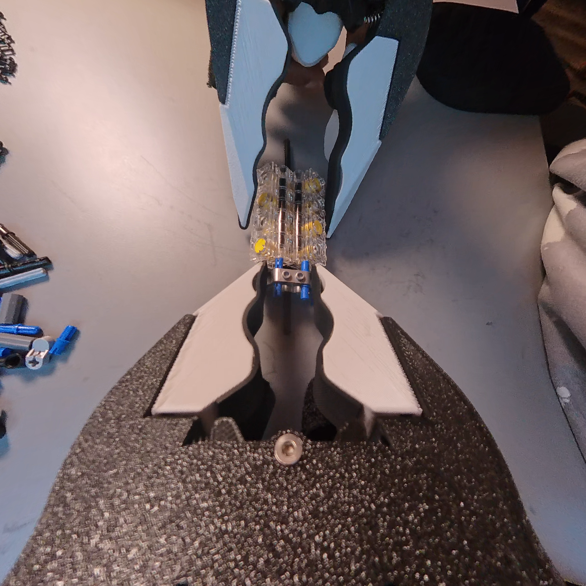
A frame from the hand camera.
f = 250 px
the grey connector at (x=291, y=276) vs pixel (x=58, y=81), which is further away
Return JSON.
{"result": "pixel (x=58, y=81)"}
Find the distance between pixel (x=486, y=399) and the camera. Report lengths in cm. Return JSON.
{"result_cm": 17.5}
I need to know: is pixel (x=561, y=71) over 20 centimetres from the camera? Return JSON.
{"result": true}
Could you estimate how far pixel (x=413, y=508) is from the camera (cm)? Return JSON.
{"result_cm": 4.4}
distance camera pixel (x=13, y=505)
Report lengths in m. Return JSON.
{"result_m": 0.115}
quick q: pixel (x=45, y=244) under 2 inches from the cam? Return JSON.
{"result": false}
